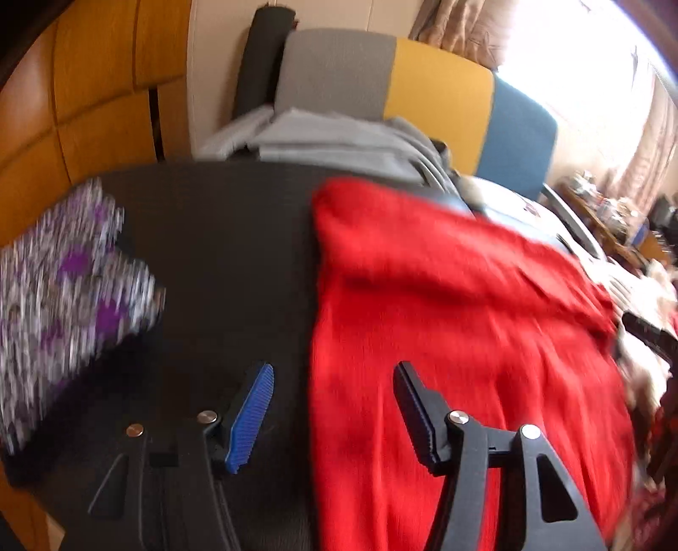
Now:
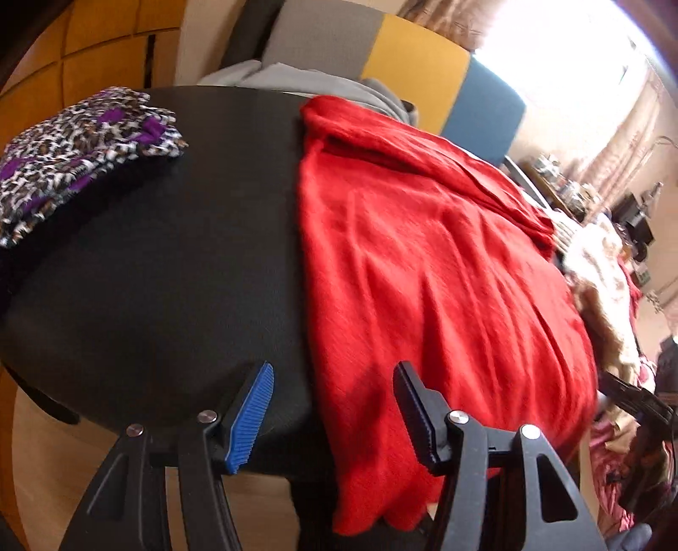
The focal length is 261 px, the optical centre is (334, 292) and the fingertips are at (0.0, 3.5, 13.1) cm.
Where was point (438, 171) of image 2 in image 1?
[495, 296]
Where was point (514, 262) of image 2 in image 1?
[571, 404]
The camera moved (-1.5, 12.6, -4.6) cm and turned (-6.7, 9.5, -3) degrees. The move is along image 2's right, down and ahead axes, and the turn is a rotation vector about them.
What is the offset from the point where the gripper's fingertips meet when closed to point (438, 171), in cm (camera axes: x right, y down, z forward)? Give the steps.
In image 1: (495, 296)
Lens distortion: too large to triangulate
Depth by eye ≈ 26.7 cm
Right of the camera ≈ 12.3 cm
Down from the camera ≈ -14.3 cm
Offset = (right, down, depth) − fingertips = (12.3, -14.3, 26.7) − (0.0, 3.5, 13.1) = (12.3, -17.8, 13.6) cm
If I closed now, would that point be between the fingertips? no
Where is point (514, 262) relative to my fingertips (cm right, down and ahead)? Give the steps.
In image 1: (571, 404)
Lens distortion: too large to triangulate
Depth by eye ≈ 23.5 cm
Right of the camera ≈ 19.7 cm
Down from the camera ≈ -3.3 cm
Offset = (right, down, depth) − fingertips = (19.7, -3.3, 23.5) − (0.0, 3.5, 13.1) = (19.7, -6.8, 10.4) cm
If I closed now, would that point be between the fingertips? no
